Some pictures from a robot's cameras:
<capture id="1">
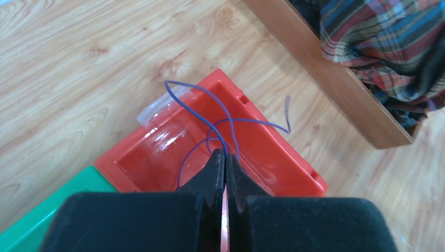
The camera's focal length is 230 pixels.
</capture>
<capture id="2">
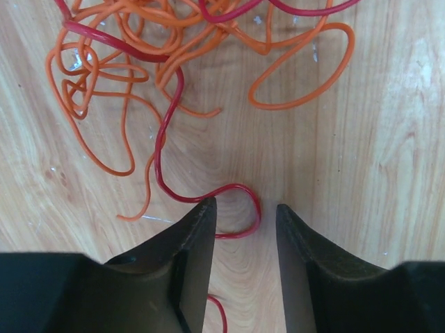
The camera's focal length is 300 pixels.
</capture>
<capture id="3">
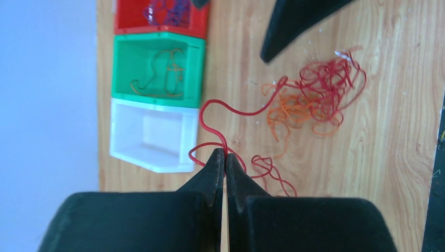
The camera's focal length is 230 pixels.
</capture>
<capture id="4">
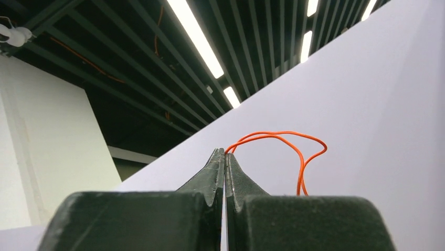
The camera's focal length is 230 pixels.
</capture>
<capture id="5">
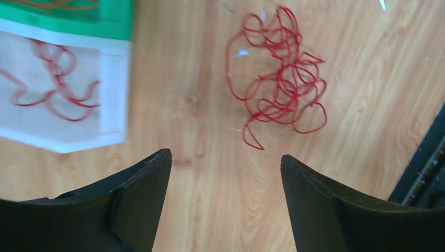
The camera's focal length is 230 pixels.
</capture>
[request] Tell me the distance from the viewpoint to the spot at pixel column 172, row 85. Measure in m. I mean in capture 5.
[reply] 0.274 meters.
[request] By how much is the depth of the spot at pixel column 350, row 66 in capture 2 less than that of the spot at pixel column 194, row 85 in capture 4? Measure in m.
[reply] 2.414 meters.
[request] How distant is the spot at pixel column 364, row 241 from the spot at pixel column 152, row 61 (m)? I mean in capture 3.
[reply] 0.522 meters.
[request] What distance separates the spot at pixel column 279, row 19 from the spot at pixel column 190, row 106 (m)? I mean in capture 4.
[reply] 1.402 meters.
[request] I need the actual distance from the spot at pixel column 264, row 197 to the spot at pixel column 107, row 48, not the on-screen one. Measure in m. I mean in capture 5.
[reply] 0.266 meters.
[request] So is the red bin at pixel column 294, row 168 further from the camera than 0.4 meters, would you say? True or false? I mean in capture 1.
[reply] False.
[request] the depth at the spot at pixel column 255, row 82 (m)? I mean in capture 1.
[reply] 0.295 meters.
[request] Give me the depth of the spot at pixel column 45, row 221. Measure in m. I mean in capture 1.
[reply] 0.128 meters.
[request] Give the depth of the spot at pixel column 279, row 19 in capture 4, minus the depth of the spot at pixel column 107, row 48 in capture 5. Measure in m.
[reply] 2.062 meters.
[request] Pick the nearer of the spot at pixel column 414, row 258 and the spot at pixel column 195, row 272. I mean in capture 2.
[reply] The spot at pixel column 195, row 272.
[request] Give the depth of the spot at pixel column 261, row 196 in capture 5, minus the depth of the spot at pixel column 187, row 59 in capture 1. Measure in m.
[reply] 0.050 meters.
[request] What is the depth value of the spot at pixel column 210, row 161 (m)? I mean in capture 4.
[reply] 0.122 meters.
